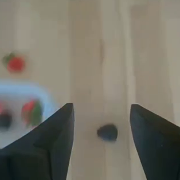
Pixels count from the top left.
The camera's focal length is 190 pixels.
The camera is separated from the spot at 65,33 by thirty centimetres.
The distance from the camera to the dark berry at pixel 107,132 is twenty-five centimetres.
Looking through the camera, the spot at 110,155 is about twenty-five centimetres away.
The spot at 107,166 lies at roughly twenty-five centimetres from the camera.
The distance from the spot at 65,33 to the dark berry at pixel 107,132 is seventeen centimetres.
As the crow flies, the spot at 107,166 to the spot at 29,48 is twenty-two centimetres.
